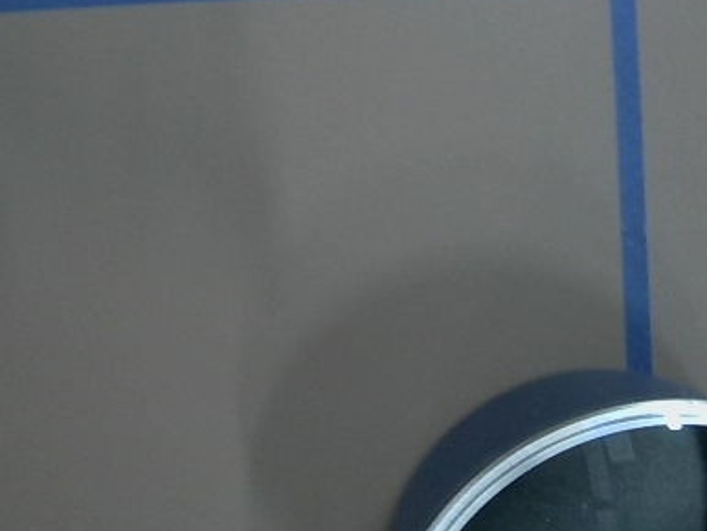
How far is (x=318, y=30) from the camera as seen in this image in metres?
0.325

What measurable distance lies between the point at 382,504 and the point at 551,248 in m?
0.119

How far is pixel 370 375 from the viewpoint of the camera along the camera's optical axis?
332 mm

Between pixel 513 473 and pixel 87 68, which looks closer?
pixel 513 473

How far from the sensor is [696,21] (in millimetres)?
323

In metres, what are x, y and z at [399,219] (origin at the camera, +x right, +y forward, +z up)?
(0.018, 0.329, 0.018)

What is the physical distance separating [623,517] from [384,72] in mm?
193

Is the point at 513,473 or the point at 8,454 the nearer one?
the point at 513,473

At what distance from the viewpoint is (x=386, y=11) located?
0.324 m

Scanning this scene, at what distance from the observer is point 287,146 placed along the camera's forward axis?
1.075 ft

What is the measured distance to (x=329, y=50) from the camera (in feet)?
1.067

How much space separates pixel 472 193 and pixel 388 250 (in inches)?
1.55

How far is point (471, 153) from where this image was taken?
0.327 m

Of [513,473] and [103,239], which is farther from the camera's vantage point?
[103,239]

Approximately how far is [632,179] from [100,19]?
8.40 inches

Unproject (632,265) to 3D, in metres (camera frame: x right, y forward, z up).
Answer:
(0.109, 0.329, 0.000)

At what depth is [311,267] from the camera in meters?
0.330

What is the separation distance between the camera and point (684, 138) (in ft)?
1.068

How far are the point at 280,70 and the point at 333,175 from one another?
0.045 m

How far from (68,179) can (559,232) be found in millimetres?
190

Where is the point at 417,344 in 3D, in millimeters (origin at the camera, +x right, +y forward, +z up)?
(25, 331, -31)
